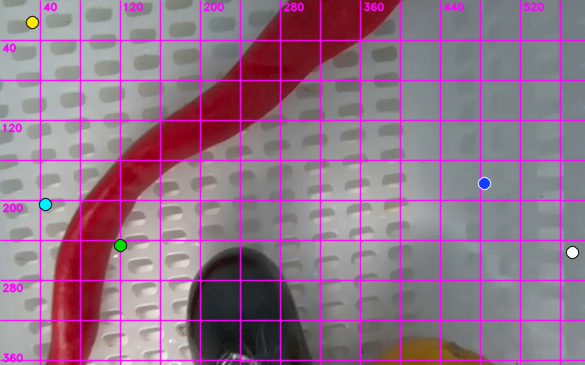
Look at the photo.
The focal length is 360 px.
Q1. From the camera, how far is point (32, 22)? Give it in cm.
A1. About 14.8 cm from the camera.

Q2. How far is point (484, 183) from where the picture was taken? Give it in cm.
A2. That's 14.3 cm.

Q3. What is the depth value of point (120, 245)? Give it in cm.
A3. Looks like 14.8 cm.

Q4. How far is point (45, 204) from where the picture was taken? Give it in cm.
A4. It's 14.6 cm away.

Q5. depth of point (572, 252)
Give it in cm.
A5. The depth is 11.6 cm.

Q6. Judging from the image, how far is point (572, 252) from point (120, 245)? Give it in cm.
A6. They're about 16.1 cm apart.

